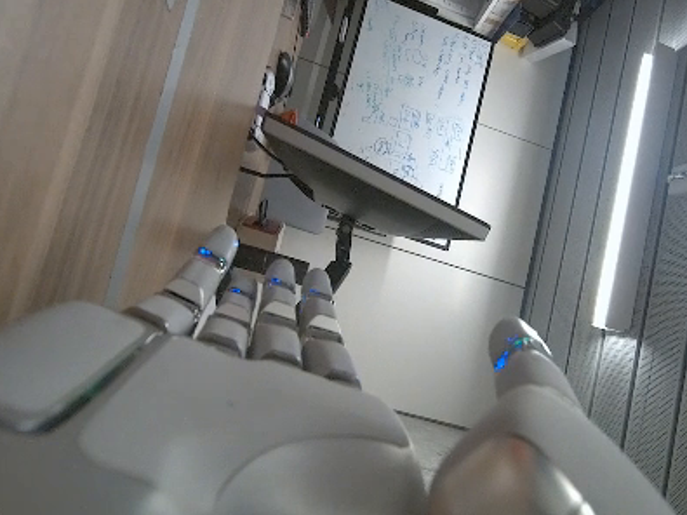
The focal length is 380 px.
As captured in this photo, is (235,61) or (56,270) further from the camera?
(235,61)

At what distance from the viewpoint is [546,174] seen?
186.2cm

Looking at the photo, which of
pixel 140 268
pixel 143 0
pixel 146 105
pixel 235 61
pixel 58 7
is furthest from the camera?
pixel 235 61

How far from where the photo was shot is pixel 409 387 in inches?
69.45

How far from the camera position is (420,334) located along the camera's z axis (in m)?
1.776

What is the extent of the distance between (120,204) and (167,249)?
77mm

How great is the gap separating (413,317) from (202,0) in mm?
1655

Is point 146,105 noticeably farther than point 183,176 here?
No

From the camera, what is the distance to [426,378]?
5.825ft

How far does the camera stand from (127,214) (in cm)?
20.6

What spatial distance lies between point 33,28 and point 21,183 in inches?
1.81

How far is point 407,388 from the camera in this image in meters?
1.763

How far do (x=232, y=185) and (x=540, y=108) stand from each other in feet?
6.300

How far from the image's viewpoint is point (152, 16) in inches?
6.88

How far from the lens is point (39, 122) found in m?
0.135

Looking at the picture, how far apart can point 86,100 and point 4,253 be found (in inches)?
2.34

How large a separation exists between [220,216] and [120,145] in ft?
0.585

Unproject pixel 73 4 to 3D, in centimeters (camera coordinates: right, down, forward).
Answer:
(-8.9, -7.7, 13.3)

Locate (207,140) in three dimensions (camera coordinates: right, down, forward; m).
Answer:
(-0.095, -0.076, 0.278)

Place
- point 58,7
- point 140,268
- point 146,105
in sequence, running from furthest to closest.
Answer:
point 140,268, point 146,105, point 58,7

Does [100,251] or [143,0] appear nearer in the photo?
[143,0]

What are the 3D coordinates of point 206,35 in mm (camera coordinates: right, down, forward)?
(-78, -118, 228)

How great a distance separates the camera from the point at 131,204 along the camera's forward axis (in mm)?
206
